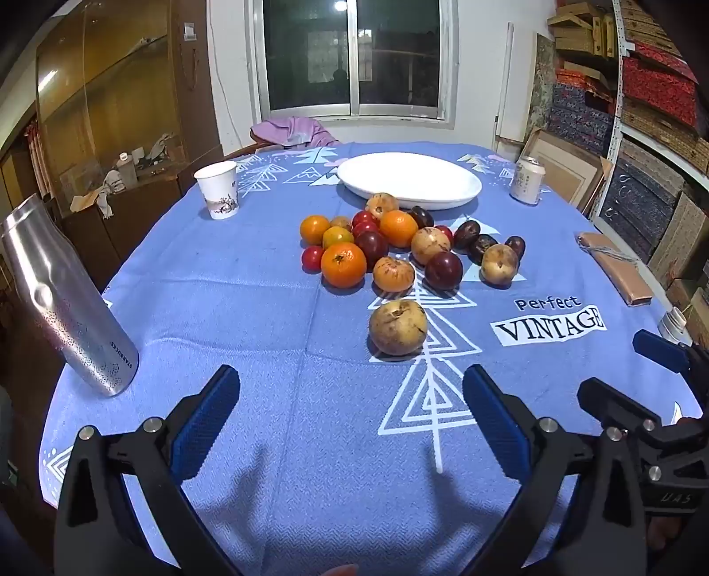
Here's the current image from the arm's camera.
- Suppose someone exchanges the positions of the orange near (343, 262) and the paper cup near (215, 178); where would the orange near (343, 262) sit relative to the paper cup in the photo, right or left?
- Left
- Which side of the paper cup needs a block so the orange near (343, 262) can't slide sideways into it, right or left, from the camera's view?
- Right
